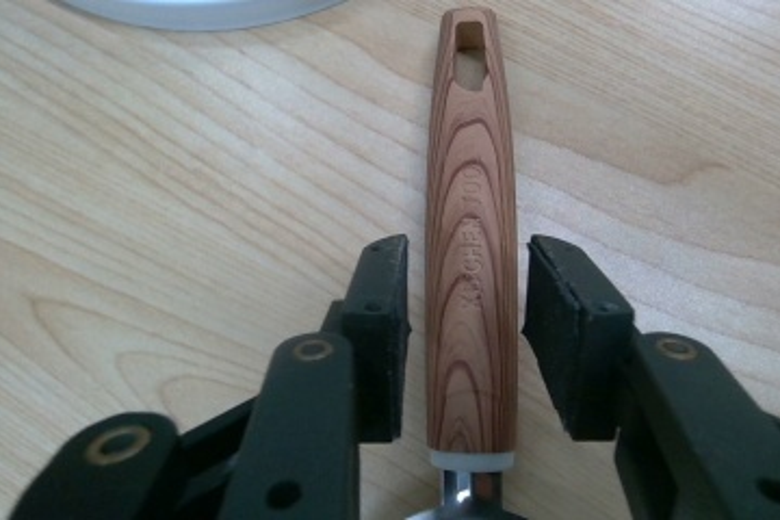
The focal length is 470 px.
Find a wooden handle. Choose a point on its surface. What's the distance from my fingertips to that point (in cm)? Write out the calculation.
Where the fingertips would meet: pixel (477, 287), depth ≈ 11.2 cm
Wooden handle: pixel (471, 276), depth ≈ 9.3 cm
Forward = object depth - fingertip depth = 9.3 - 11.2 = -1.9 cm
Right of the fingertips ≈ -0.3 cm
Down from the fingertips ≈ -0.3 cm
Straight-line distance = √(forward² + right² + down²) = √((-1.9)² + (-0.3)² + (-0.3)²) = 1.9 cm
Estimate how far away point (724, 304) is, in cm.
12.8
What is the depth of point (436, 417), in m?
0.090
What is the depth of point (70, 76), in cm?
14.5
